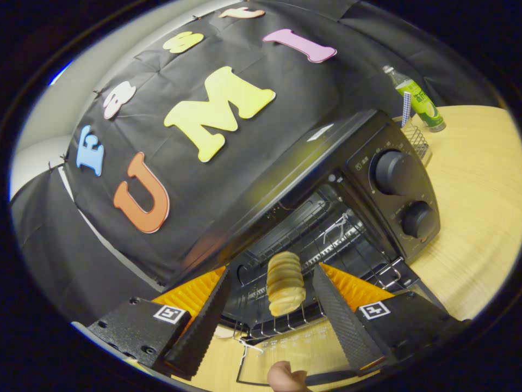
What's the distance from my viewpoint to the open toaster oven located at (381,179)? In cm, please. Roughly is fine. Answer in JSON.
=> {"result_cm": 10}
Can you tell if the surface at (151,272) is more than 28 centimetres away from the camera? Answer in JSON.
=> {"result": true}
What's the depth to the surface at (278,150)? In cm, please. Roughly is fine. Answer in JSON.
=> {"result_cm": 50}
